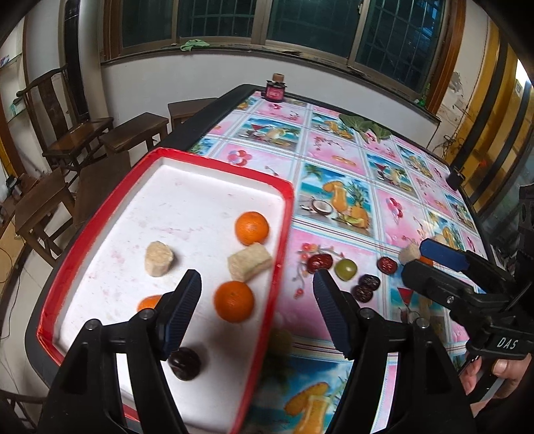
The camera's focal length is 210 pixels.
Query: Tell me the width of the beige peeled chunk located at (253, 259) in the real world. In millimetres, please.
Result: 26mm
